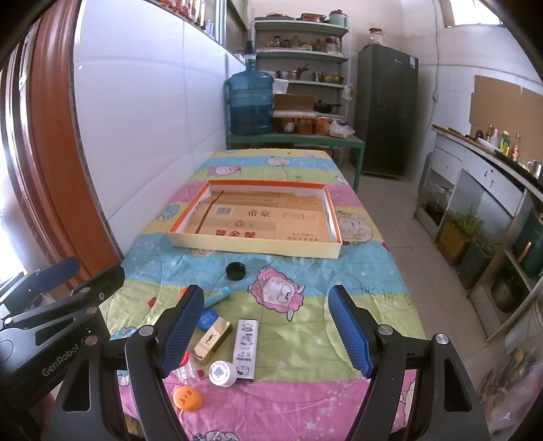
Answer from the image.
Q: I want to know how far the teal tube @ <217, 296> is from the spot at pixel <367, 159>. [mm]
Answer "not visible" if you can't see it.
A: Approx. 2202 mm.
Q: Say which is nearer to the lens: the gold box @ <213, 338> or the spot at pixel <134, 125>. Answer "not visible" if you can't see it.
A: The gold box @ <213, 338>.
Q: Camera distance of the white flat box @ <246, 343> (mm)? Answer "not visible" if you can't see it.
A: Approx. 215 mm.
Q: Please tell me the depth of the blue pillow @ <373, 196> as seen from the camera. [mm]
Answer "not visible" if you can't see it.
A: not visible
